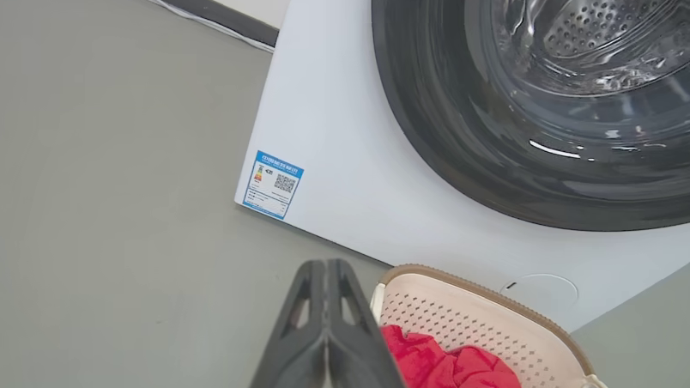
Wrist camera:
Depth of the spot at (x=580, y=153) from the viewer?
51.9 cm
Estimate the distance between the camera and the spot at (x=19, y=207).
57.5 cm
whats closer to the camera the spot at (x=388, y=223) or the spot at (x=375, y=108)
The spot at (x=375, y=108)
I'd like to know the distance between the spot at (x=375, y=108) and the spot at (x=166, y=126).
44.2 cm
